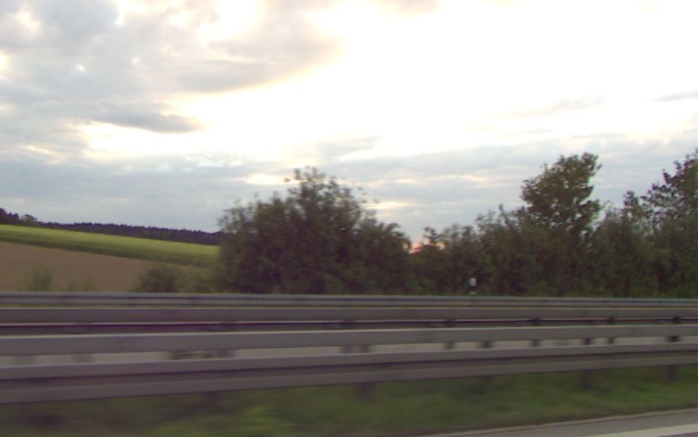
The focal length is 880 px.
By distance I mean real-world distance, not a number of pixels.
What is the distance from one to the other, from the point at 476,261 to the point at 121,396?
33159 mm

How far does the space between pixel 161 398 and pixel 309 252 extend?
25788mm

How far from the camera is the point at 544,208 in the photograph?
45822 millimetres

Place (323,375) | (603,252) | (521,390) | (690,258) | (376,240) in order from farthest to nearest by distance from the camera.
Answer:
(690,258) → (603,252) → (376,240) → (521,390) → (323,375)

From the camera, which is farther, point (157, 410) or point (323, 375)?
point (323, 375)

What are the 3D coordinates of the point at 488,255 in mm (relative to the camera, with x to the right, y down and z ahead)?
(5969, 1620, 40554)

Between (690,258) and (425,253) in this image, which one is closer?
(425,253)

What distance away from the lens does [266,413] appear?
7.89 meters

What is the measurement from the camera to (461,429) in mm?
9139

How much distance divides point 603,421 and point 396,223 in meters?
28.2

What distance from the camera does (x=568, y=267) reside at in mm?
45516

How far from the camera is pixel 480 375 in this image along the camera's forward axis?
11440mm

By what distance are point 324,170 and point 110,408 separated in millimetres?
26917

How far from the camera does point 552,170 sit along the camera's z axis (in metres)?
46.6

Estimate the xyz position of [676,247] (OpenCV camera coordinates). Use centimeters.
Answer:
(1706, 162, 5091)

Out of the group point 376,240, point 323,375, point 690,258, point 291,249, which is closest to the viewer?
point 323,375

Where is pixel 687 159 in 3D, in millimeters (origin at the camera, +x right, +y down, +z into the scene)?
(18745, -3073, 54591)

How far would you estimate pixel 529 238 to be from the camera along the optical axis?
140 ft

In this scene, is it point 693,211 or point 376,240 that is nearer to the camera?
point 376,240

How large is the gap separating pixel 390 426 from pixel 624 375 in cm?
582

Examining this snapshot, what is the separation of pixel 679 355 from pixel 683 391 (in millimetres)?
1029

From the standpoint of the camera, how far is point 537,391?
447 inches

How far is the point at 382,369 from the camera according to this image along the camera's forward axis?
9602 mm
